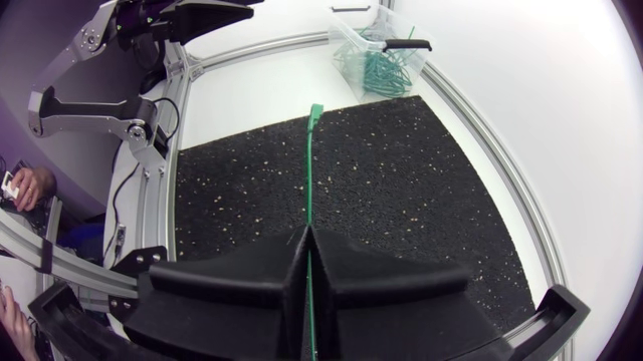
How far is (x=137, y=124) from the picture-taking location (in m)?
0.293

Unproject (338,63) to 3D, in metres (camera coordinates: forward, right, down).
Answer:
(0.572, 0.071, -0.287)

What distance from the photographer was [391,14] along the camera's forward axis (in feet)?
1.566

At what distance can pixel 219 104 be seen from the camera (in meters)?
0.541

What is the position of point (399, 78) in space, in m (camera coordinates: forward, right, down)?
(0.477, 0.204, -0.212)

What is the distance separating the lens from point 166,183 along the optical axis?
0.371m

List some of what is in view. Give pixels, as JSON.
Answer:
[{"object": "tie", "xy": [308, 171]}]

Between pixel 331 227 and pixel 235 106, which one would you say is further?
pixel 235 106

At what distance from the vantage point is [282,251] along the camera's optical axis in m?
0.064

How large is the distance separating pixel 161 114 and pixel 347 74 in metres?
0.491

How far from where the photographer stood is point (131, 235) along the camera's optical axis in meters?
0.342

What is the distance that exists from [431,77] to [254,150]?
516 mm

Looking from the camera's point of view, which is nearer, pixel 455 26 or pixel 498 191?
pixel 498 191

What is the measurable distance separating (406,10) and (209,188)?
0.770 meters

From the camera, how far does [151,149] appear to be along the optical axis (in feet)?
1.163

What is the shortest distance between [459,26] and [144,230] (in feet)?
2.720

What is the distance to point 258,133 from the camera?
1.498ft

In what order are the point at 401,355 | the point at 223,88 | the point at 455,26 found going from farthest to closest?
the point at 223,88
the point at 455,26
the point at 401,355
